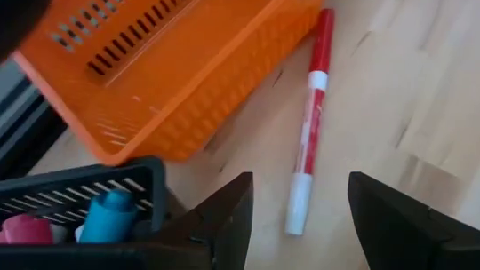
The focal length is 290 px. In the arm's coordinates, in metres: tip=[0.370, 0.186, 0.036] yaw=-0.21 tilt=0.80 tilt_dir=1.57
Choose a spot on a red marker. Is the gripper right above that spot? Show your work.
Red marker: pixel (300, 192)
Going straight down, the gripper lands at: (314, 207)
Error right in the image ≈ -0.007 m
Error up in the image ≈ 0.007 m
Image right, in the arm's axes = (cos(yaw), sin(yaw)) = (cos(-0.21), sin(-0.21)) = (0.978, -0.208)
Image up, in the arm's axes = (-sin(yaw), cos(yaw)) = (0.208, 0.978)
Move = error right * image right + error up * image up = -0.007 * (0.978, -0.208) + 0.007 * (0.208, 0.978) = (-0.005, 0.008) m
Goal = tip + move = (0.370, 0.186) + (-0.005, 0.008) = (0.365, 0.194) m
Length of the move = sqrt((-0.005)^2 + 0.008^2) = 0.009 m
Lined up (within 0.02 m)? 0.009 < 0.02, so yes
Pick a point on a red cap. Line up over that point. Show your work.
Red cap: pixel (325, 24)
Going straight down, the gripper lands at: (314, 207)
Error right in the image ≈ 0.014 m
Error up in the image ≈ 0.108 m
Image right, in the arm's axes = (cos(yaw), sin(yaw)) = (cos(-0.21), sin(-0.21)) = (0.978, -0.208)
Image up, in the arm's axes = (-sin(yaw), cos(yaw)) = (0.208, 0.978)
Move = error right * image right + error up * image up = 0.014 * (0.978, -0.208) + 0.108 * (0.208, 0.978) = (0.036, 0.103) m
Goal = tip + move = (0.370, 0.186) + (0.036, 0.103) = (0.406, 0.289) m
Length of the move = sqrt(0.036^2 + 0.103^2) = 0.109 m
Lined up already (within 0.02 m)? 0.109 >= 0.02, so no
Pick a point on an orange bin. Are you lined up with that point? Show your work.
Orange bin: pixel (152, 48)
Going straight down, the gripper lands at: (314, 207)
Error right in the image ≈ -0.107 m
Error up in the image ≈ 0.111 m
Image right, in the arm's axes = (cos(yaw), sin(yaw)) = (cos(-0.21), sin(-0.21)) = (0.978, -0.208)
Image up, in the arm's axes = (-sin(yaw), cos(yaw)) = (0.208, 0.978)
Move = error right * image right + error up * image up = -0.107 * (0.978, -0.208) + 0.111 * (0.208, 0.978) = (-0.082, 0.131) m
Goal = tip + move = (0.370, 0.186) + (-0.082, 0.131) = (0.288, 0.317) m
Length of the move = sqrt((-0.082)^2 + 0.131^2) = 0.155 m
Lined up (within 0.02 m)? 0.155 >= 0.02, so no
